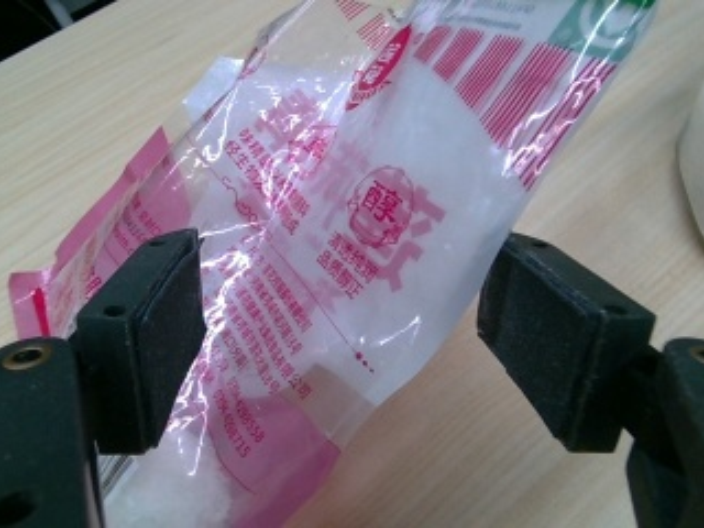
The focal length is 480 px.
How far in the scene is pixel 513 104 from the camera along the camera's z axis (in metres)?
0.087

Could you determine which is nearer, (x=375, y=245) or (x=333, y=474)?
(x=375, y=245)

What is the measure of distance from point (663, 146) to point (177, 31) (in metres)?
0.315

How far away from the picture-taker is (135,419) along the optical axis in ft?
0.216

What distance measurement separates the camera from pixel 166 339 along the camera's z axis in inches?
2.91

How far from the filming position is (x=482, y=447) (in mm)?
147

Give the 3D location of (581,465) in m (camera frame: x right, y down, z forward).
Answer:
(0.065, 0.058, 0.141)

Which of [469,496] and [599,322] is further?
[469,496]

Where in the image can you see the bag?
(364, 207)

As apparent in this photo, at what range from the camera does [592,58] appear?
0.274 ft

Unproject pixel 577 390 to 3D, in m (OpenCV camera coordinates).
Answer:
(0.031, 0.018, 0.069)

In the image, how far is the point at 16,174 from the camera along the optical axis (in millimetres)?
269

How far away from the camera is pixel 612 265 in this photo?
178 millimetres

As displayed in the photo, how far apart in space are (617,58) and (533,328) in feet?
0.156

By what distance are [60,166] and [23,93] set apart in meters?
0.113

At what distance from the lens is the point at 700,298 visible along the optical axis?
166mm

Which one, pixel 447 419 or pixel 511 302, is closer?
pixel 511 302

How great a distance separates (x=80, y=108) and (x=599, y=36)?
12.49 inches
